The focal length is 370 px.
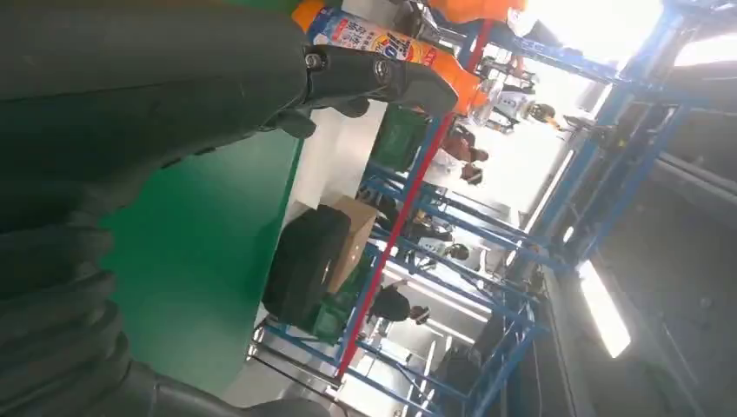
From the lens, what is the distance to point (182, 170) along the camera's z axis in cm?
40.2

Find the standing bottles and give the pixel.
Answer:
(375, 39)
